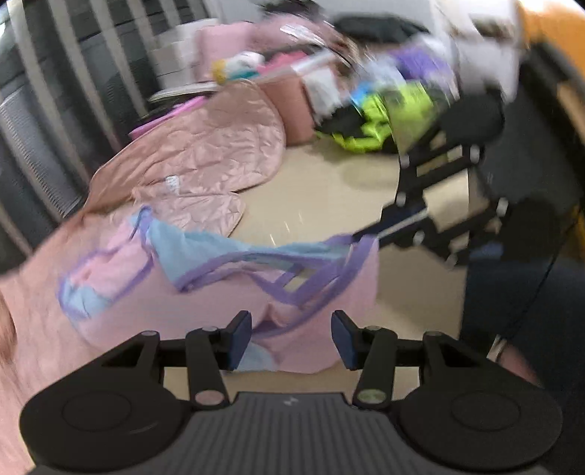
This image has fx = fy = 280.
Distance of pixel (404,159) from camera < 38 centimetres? Yes.
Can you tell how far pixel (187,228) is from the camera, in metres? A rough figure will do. Around 0.39 metres.
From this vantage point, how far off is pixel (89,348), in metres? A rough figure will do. Around 0.26 metres.
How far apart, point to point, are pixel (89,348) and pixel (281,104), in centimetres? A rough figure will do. Around 49 centimetres.
